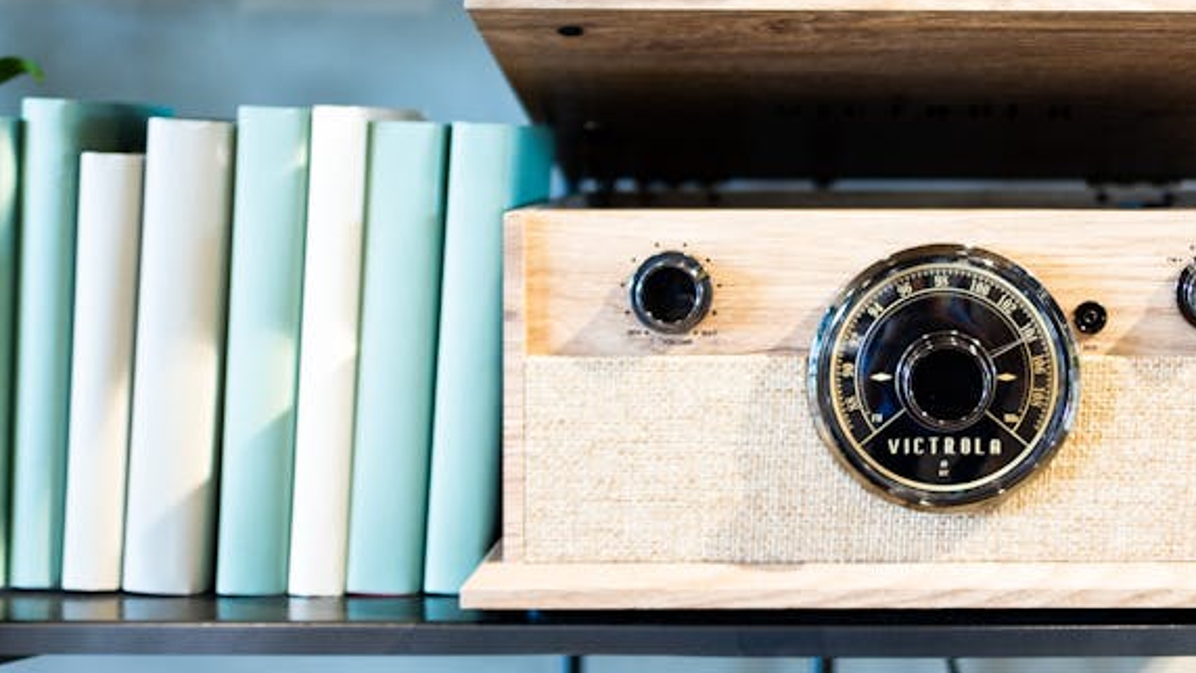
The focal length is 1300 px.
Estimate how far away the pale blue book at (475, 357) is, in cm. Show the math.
Edges: (487, 122), (460, 589)
Physical span ≈ 27.0 cm
Span in the image = sqrt((487 - 460)^2 + (589 - 122)^2) = 468 px
Distance = focal length * physical span / span in the image = 1300 * 27.0 / 468 = 75.0 cm
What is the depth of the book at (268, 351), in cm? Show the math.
Edges: (274, 109), (252, 595)
Physical span ≈ 28.1 cm
Span in the image = sqrt((274 - 252)^2 + (595 - 109)^2) = 486 px
Distance = focal length * physical span / span in the image = 1300 * 28.1 / 486 = 75.2 cm
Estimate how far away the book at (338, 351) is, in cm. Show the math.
Edges: (366, 105), (292, 595)
Physical span ≈ 28.6 cm
Span in the image = sqrt((366 - 292)^2 + (595 - 105)^2) = 496 px
Distance = focal length * physical span / span in the image = 1300 * 28.6 / 496 = 75.0 cm
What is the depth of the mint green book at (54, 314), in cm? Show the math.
Edges: (69, 97), (54, 588)
Physical span ≈ 28.8 cm
Span in the image = sqrt((69 - 54)^2 + (588 - 97)^2) = 491 px
Distance = focal length * physical span / span in the image = 1300 * 28.8 / 491 = 76.3 cm
